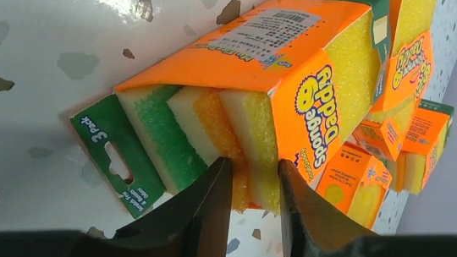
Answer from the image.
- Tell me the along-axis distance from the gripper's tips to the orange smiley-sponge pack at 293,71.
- 1.7 centimetres
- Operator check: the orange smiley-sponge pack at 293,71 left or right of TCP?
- right
